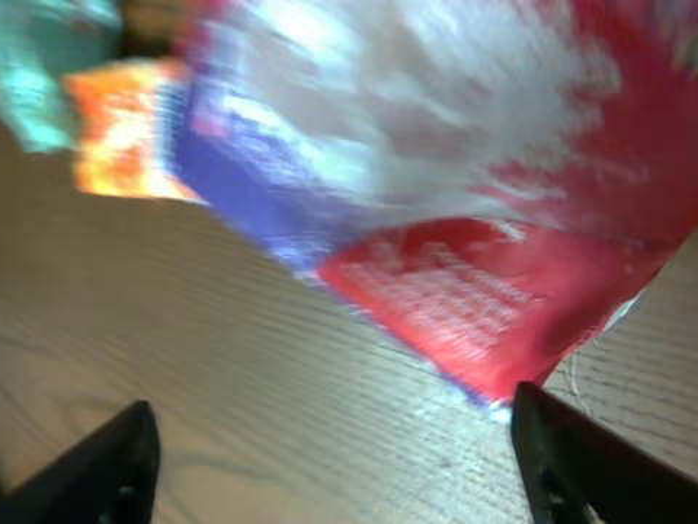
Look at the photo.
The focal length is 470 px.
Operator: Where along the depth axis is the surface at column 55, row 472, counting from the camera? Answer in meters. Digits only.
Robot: 0.064
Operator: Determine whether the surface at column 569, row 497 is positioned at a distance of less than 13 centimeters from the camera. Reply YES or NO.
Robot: YES
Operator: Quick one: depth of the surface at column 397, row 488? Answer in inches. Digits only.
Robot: 7.5
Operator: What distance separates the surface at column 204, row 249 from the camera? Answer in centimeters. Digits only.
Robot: 20.9
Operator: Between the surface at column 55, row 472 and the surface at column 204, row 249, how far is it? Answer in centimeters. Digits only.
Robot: 15.2
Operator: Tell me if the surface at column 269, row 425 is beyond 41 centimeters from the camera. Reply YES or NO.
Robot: NO
